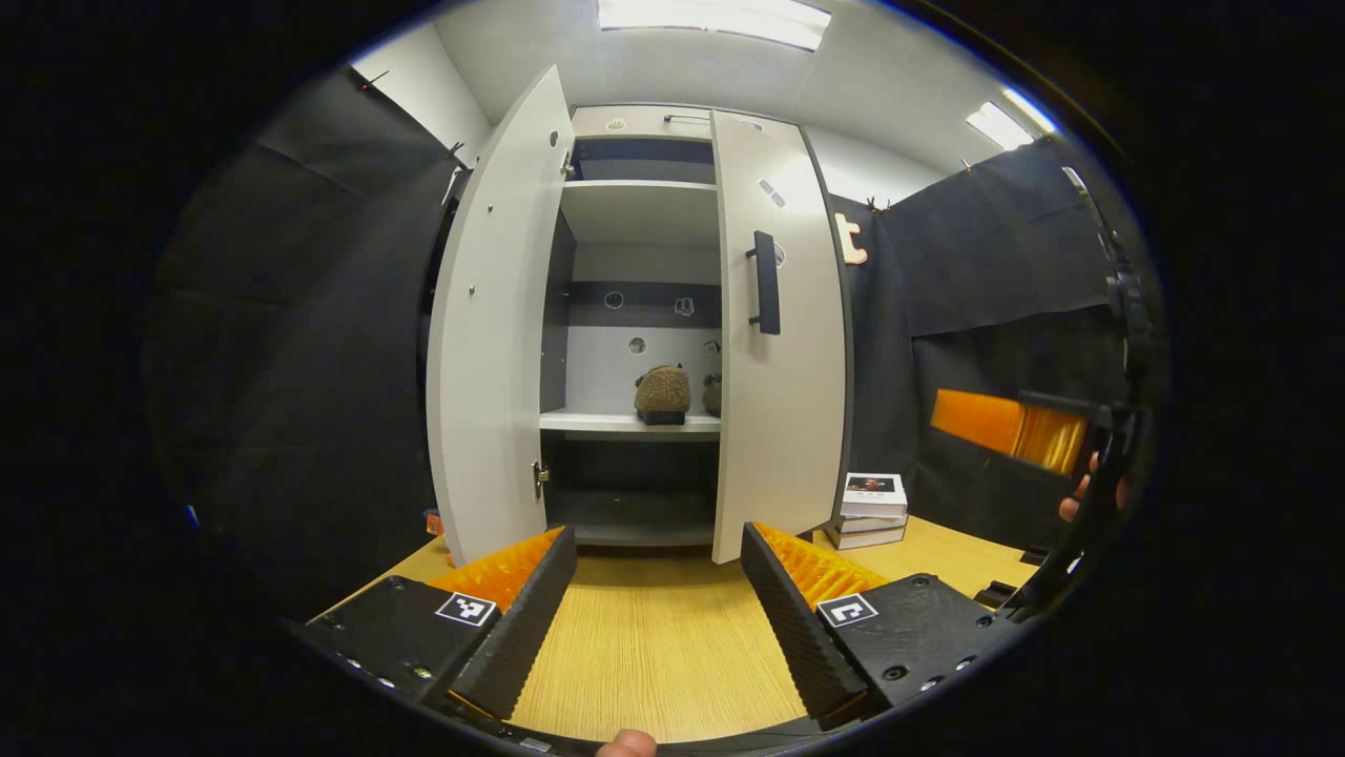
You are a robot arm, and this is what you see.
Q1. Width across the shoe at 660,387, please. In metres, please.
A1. 0.072 metres

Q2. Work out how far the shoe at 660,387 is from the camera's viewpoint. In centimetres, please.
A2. 44.5 centimetres

